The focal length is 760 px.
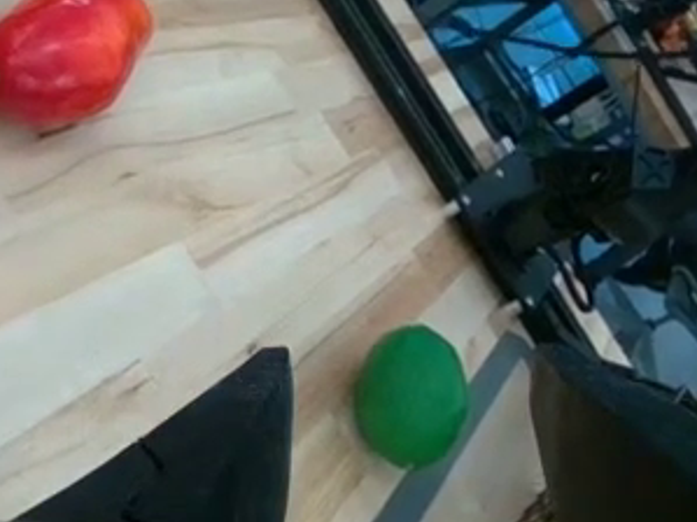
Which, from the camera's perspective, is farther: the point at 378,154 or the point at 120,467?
the point at 378,154

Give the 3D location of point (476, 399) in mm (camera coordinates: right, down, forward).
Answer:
(100, 108, 593)

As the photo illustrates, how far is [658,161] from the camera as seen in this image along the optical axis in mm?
619

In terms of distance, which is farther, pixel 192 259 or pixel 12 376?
pixel 192 259

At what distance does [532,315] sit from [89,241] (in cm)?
44.7

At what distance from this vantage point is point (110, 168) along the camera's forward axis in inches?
16.27

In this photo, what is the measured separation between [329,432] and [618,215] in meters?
0.33

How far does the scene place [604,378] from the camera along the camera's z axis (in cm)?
9.3

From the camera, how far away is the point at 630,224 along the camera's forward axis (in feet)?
2.06

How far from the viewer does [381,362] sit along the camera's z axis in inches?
18.02

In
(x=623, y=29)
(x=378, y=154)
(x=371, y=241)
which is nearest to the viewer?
(x=371, y=241)

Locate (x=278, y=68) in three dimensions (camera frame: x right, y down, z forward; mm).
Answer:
(-55, -151, 591)

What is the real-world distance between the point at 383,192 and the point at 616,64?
1402 mm

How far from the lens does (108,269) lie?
382 millimetres

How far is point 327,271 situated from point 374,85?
0.823ft

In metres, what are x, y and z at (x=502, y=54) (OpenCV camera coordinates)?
(0.616, -0.828, 3.020)

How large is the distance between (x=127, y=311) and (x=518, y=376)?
390 mm

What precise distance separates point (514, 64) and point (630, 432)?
3.16 m

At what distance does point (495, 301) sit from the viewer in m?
0.69

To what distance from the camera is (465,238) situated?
2.305ft

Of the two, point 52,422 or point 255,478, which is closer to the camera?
point 255,478

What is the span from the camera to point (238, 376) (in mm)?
95

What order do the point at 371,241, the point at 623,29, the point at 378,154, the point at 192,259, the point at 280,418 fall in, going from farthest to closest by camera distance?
1. the point at 623,29
2. the point at 378,154
3. the point at 371,241
4. the point at 192,259
5. the point at 280,418
